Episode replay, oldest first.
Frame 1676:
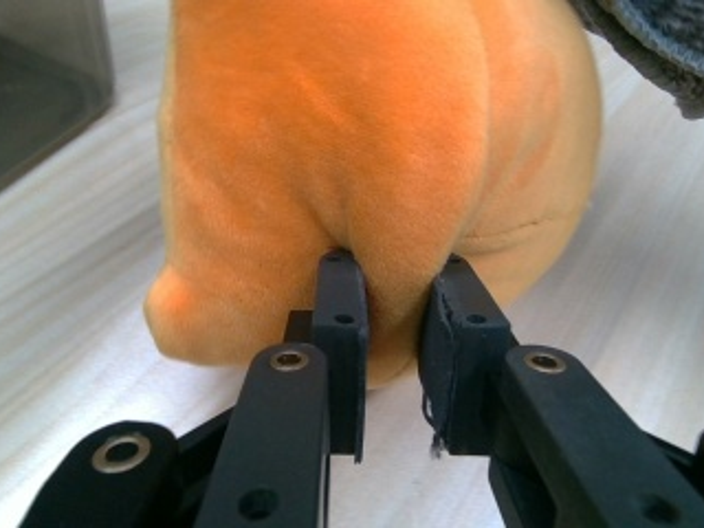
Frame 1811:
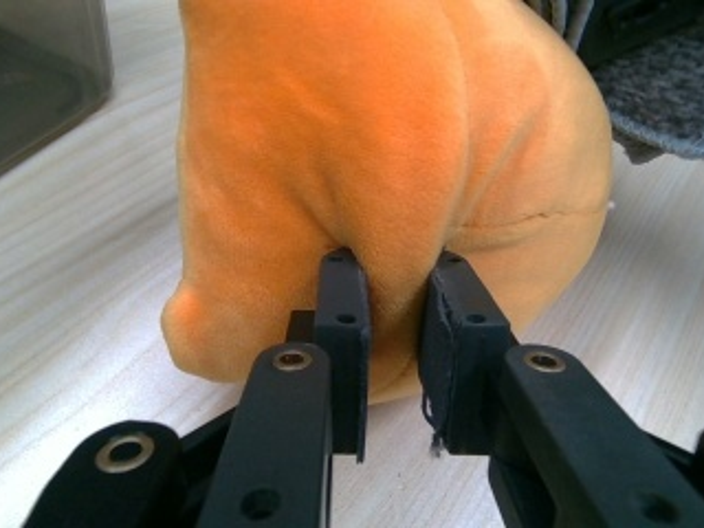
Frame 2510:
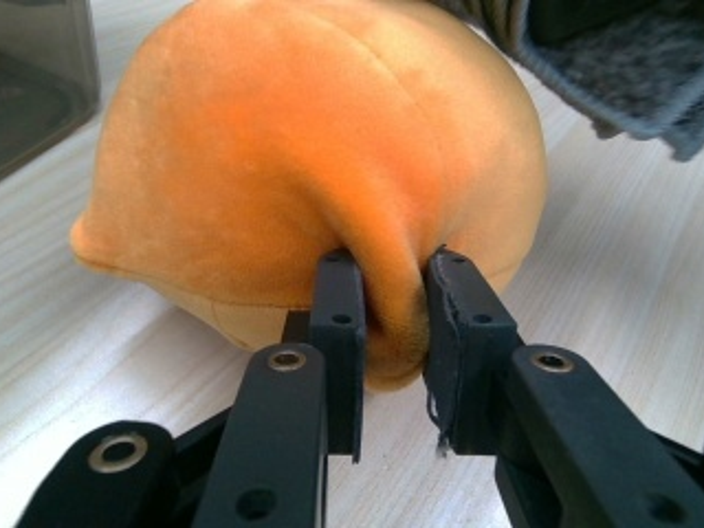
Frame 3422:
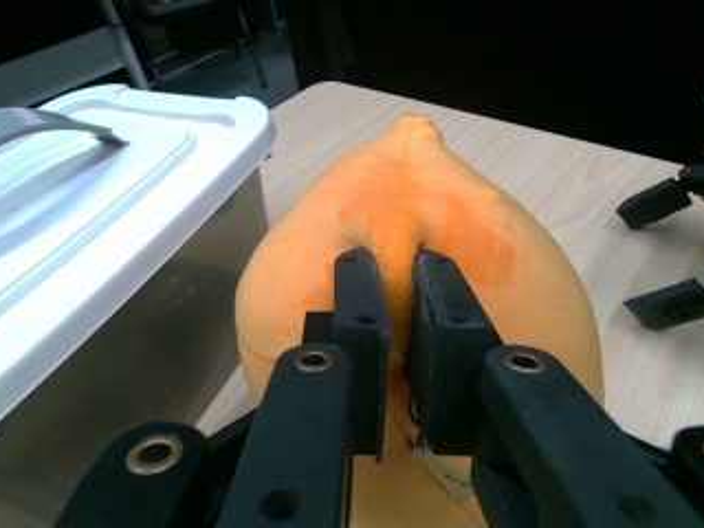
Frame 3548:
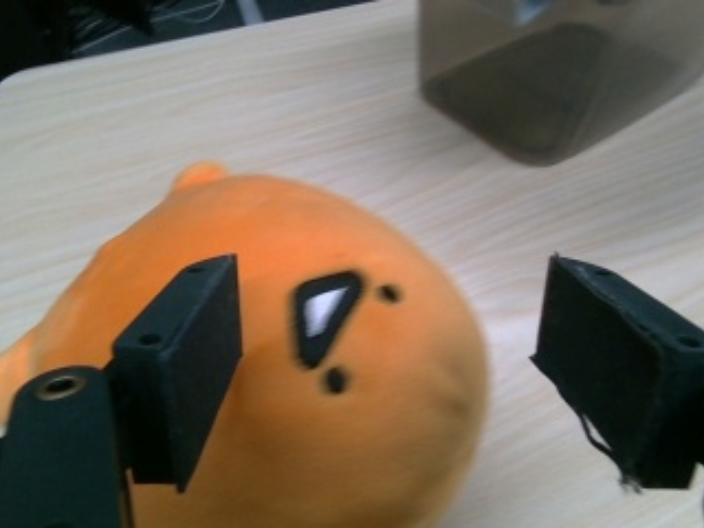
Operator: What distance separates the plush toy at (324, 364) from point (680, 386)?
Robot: 72 millimeters
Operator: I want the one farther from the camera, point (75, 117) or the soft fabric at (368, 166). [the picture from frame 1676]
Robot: point (75, 117)
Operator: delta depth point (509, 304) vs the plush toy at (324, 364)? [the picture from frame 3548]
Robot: 124 millimeters
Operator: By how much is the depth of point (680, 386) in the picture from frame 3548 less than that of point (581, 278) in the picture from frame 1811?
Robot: 144 millimeters
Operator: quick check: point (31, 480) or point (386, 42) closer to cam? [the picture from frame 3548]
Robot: point (31, 480)
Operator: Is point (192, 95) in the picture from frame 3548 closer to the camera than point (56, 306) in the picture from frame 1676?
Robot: no
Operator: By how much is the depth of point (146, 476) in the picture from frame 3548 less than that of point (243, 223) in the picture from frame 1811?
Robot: 26 millimeters
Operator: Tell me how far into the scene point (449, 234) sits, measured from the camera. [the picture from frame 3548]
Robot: 268 millimeters
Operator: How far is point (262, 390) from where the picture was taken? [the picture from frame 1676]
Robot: 63 millimeters
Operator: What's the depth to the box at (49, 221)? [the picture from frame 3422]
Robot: 203 millimeters
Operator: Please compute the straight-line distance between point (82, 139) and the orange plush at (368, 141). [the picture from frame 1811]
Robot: 184 millimeters
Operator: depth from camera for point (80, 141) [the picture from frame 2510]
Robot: 227 millimeters
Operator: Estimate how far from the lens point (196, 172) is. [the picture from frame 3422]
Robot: 221 millimeters
